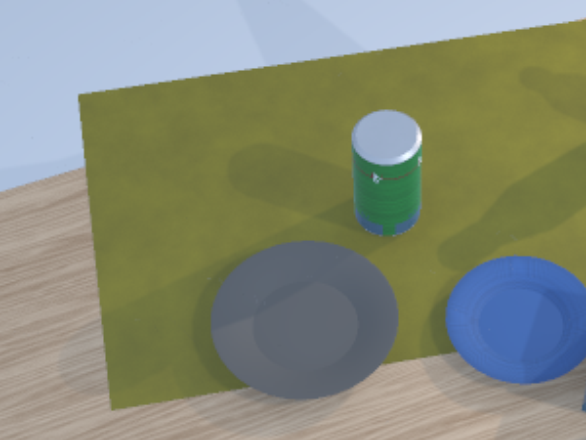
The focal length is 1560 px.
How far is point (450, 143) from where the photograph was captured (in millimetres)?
1610

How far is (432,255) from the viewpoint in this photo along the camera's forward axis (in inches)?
60.20

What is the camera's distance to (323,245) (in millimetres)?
1522

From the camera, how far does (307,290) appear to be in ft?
4.948

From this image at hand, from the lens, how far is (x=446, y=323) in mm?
1464

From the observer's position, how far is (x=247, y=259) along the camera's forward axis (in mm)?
1517

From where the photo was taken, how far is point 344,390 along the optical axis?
1425mm

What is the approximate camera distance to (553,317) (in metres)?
1.474

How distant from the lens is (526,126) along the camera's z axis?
5.310 feet

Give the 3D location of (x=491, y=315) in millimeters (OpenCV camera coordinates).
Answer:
(189, 91, 1479)
